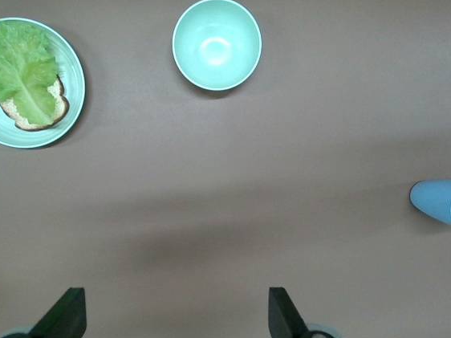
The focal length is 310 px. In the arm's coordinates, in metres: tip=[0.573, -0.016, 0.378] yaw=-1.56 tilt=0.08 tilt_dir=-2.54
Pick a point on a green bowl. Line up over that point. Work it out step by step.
Green bowl: pixel (217, 36)
Where the gripper would land: (181, 177)
Gap right in the image ≈ 0.064 m
Gap up in the image ≈ 0.232 m
Image right, in the arm's axes = (cos(yaw), sin(yaw)) = (cos(-1.56), sin(-1.56)) = (0.011, -1.000)
Image up, in the arm's axes = (-sin(yaw), cos(yaw)) = (1.000, 0.011)
Move = gap right × image right + gap up × image up = 0.064 × (0.011, -1.000) + 0.232 × (1.000, 0.011) = (0.233, -0.061) m
Goal = tip + move = (0.573, -0.016) + (0.233, -0.061) = (0.806, -0.077) m
Length of the move = √(0.233² + (-0.061)²) = 0.241 m
Lined up to begin with (within 0.02 m)? 0.241 ≥ 0.02, so no
